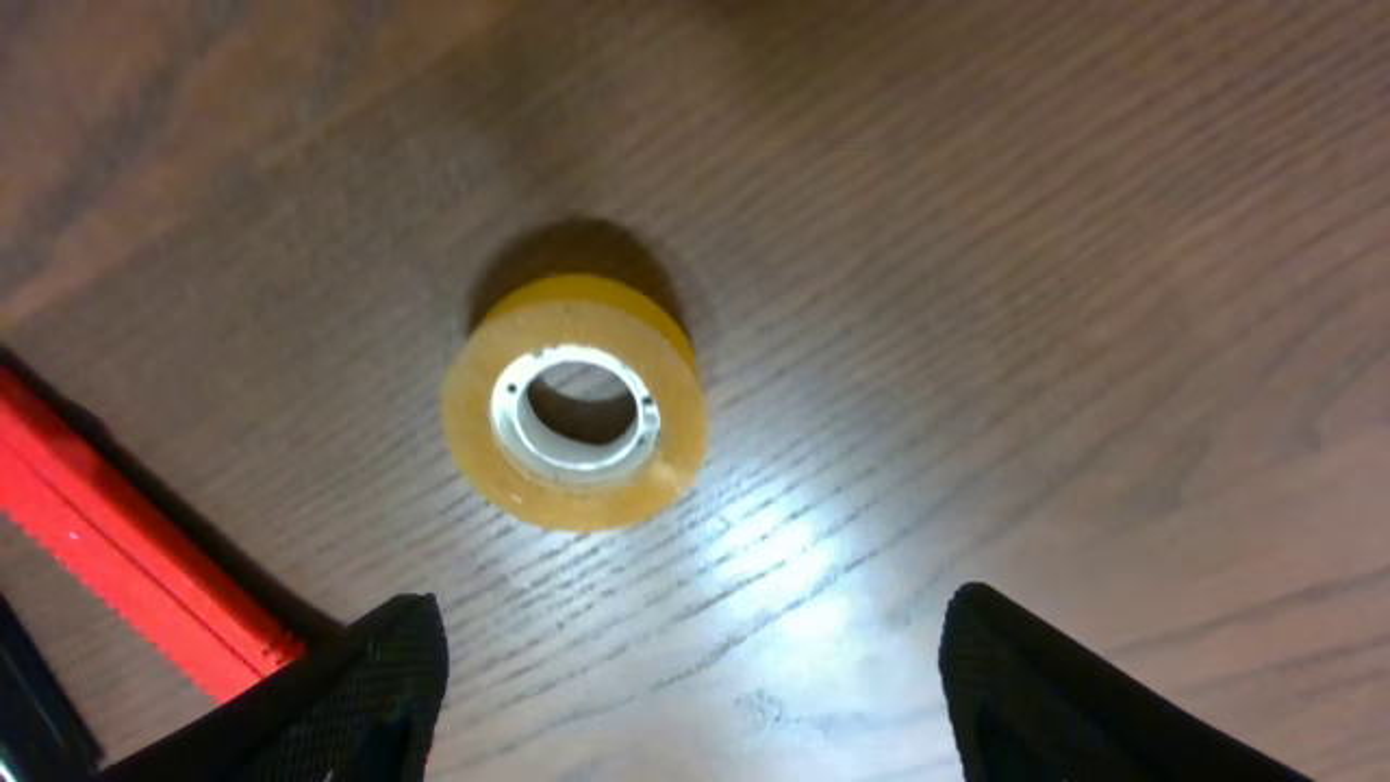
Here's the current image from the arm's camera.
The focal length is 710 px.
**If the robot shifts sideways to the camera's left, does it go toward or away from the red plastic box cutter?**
Toward

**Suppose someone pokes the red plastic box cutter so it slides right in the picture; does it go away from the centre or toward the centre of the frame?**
Toward the centre

